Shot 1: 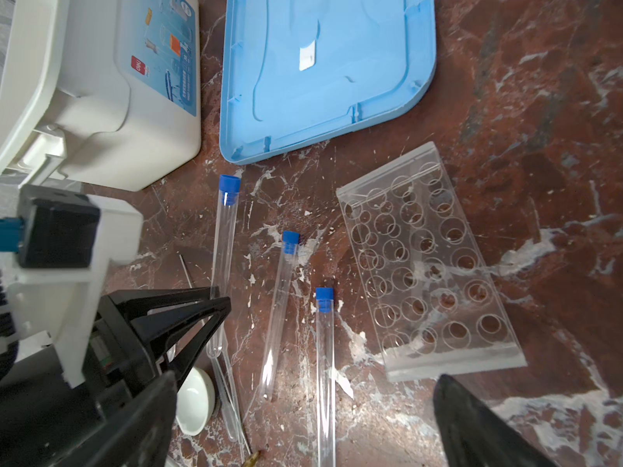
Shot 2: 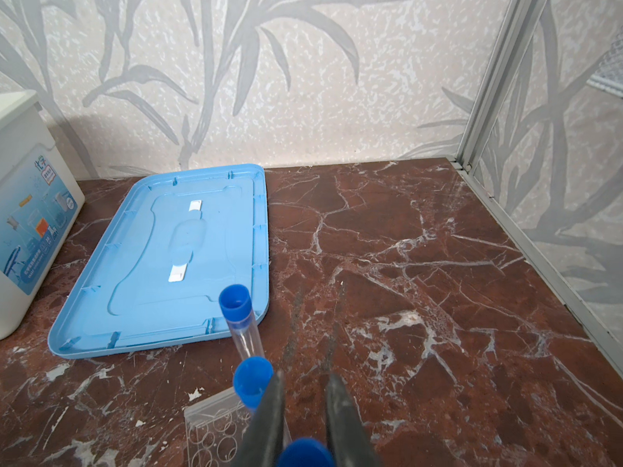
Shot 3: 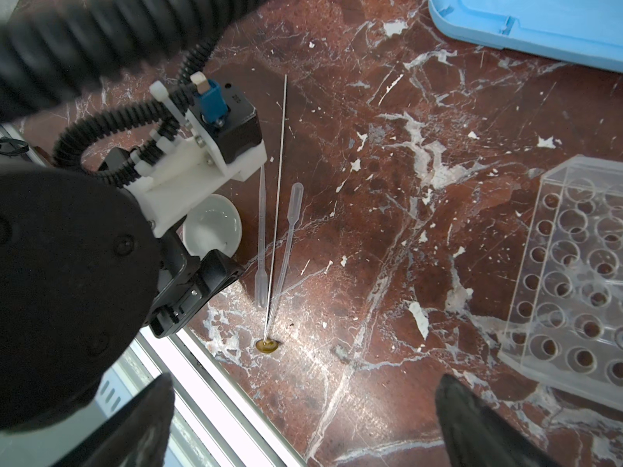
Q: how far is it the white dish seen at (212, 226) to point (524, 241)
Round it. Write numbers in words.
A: Eleven inches.
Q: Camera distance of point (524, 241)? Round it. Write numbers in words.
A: Eight inches.
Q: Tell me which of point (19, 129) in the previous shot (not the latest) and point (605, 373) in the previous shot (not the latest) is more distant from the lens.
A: Point (19, 129) in the previous shot (not the latest).
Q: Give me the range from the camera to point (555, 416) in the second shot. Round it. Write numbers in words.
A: Nine inches.
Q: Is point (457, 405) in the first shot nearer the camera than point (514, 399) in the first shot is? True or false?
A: True.
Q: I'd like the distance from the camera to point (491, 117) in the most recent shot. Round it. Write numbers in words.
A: Nine inches.
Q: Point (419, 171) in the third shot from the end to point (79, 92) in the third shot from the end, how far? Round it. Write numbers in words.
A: Twelve inches.
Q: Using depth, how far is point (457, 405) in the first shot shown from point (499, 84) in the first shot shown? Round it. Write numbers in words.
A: Eight inches.
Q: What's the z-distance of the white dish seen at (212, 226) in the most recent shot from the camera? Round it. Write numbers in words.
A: Eleven inches.
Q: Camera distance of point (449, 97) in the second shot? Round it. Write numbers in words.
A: Twenty inches.
